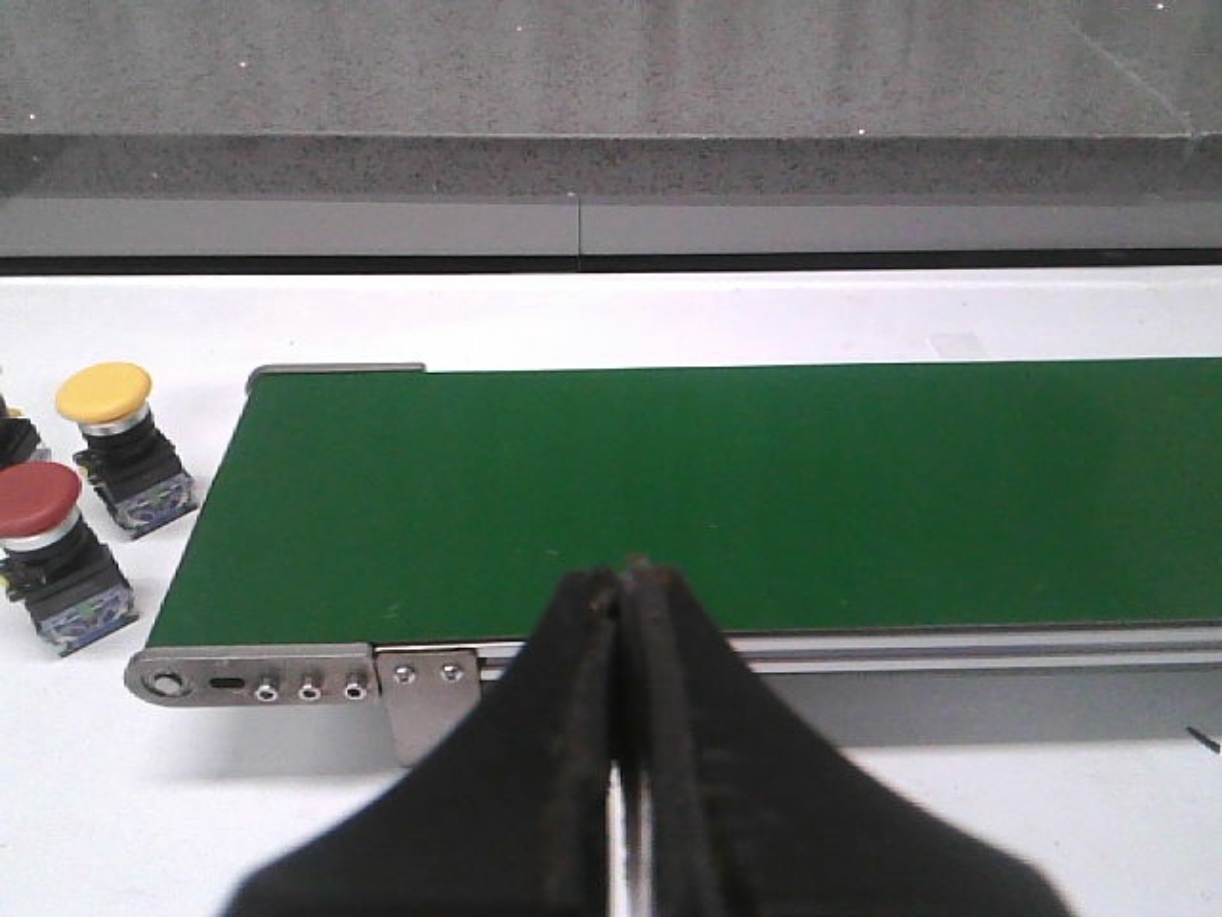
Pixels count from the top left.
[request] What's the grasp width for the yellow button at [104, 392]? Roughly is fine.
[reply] about 4 cm
